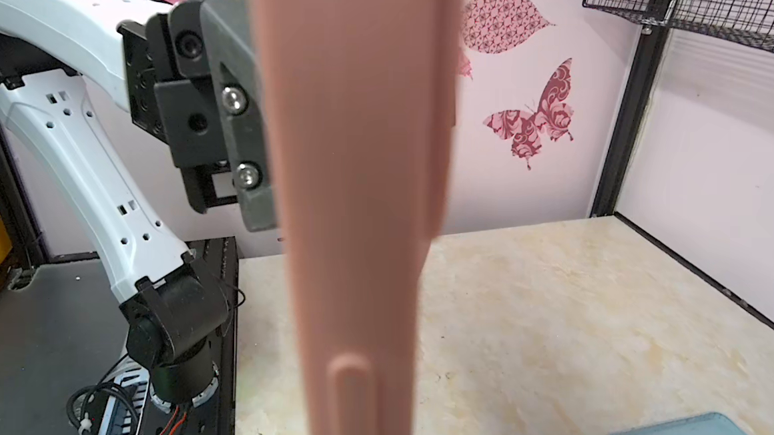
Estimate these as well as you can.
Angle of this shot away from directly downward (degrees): 62°
